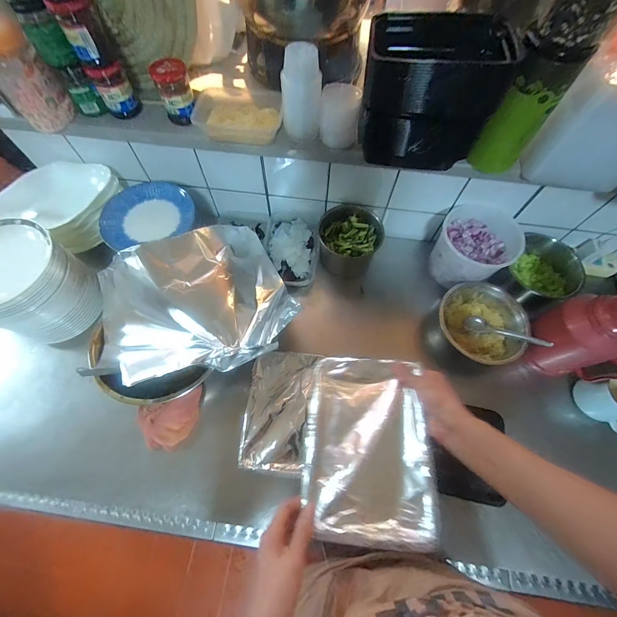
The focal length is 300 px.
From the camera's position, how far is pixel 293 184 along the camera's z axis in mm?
738

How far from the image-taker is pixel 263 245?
2.531 feet

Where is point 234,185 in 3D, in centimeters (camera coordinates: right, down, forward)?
(-18.9, -31.7, 77.5)

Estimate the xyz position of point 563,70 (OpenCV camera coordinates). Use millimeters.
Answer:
(371, -347, 438)

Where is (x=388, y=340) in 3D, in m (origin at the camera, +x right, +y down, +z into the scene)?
(0.194, 0.076, 0.726)

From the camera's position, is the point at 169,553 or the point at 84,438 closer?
the point at 84,438

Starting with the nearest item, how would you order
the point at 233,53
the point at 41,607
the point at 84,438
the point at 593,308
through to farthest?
the point at 593,308, the point at 84,438, the point at 233,53, the point at 41,607

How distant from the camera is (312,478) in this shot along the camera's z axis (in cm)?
41.7

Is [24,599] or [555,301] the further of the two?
[24,599]

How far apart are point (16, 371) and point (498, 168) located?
109.4cm

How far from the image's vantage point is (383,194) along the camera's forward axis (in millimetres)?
720

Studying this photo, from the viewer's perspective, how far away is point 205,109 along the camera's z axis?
0.623 meters

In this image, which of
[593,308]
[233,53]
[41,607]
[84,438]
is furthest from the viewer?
[41,607]

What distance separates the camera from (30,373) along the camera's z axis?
26.30 inches

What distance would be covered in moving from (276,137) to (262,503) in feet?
2.440

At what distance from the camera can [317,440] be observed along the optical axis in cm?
44.2

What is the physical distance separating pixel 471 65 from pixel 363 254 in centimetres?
37.6

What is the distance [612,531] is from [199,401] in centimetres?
62.9

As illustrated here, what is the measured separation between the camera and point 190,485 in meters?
0.594

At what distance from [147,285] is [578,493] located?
72.5 cm

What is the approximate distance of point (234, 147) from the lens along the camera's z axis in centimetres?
63.7

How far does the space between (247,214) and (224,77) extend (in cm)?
30.6
